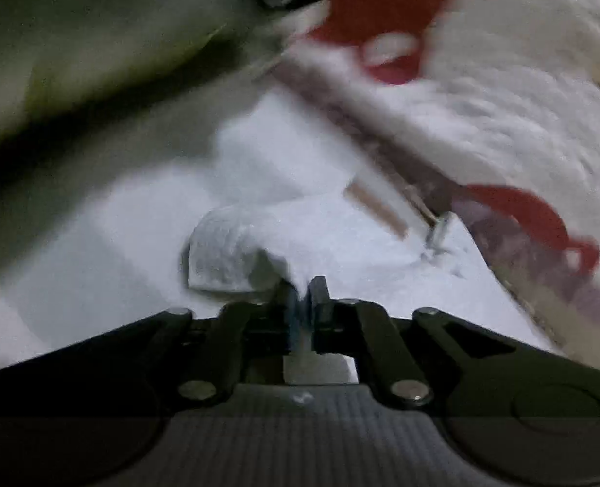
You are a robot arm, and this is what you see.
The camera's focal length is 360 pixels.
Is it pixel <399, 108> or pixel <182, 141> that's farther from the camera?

Between pixel <399, 108> and pixel <182, 141>, the one lying at greater depth is pixel <399, 108>.

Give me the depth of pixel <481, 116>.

Pixel <481, 116> appears at a camera distance of 29.6 centimetres.

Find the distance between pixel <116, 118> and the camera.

Pixel <116, 118> lies at roughly 17.6 centimetres from the camera.

